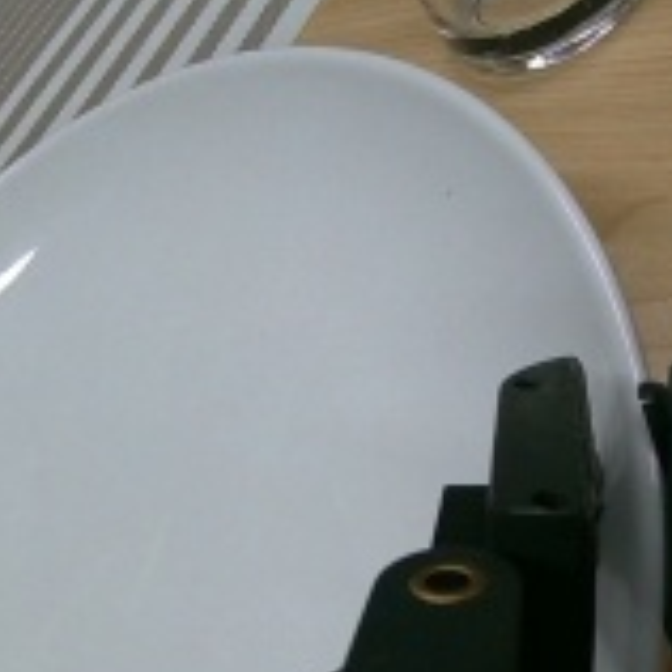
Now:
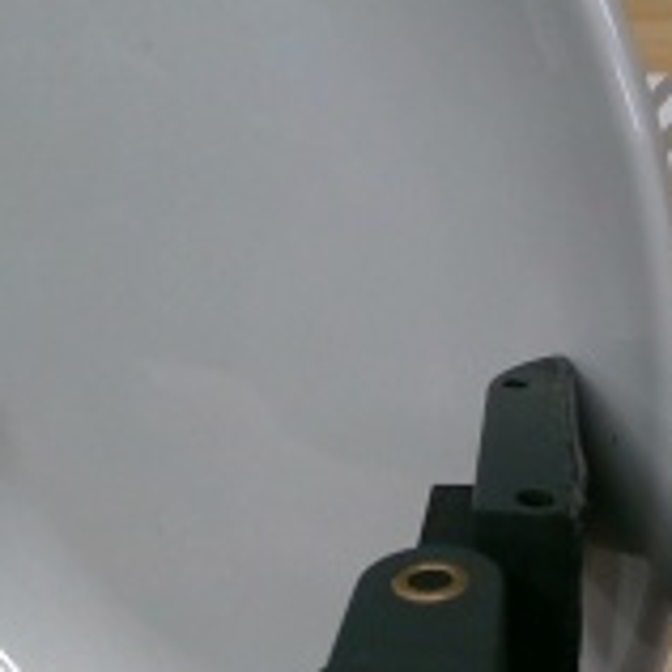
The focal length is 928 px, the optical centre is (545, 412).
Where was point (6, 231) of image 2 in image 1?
out of view
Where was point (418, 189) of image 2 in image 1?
out of view
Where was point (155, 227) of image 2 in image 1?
out of view
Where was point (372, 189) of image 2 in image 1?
out of view
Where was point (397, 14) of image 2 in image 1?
out of view
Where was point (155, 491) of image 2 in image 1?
out of view
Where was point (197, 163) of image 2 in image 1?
out of view
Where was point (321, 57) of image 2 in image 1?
out of view
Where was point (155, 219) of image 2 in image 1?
out of view
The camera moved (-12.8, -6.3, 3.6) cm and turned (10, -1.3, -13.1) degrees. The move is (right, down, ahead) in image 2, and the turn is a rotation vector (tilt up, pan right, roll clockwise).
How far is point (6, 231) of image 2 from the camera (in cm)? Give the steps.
Same point in image 1: out of view, so can't triangulate
Depth by eye ≈ 17.8 cm
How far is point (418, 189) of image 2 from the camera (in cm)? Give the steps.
Same point in image 1: out of view, so can't triangulate
Depth by eye ≈ 10.5 cm
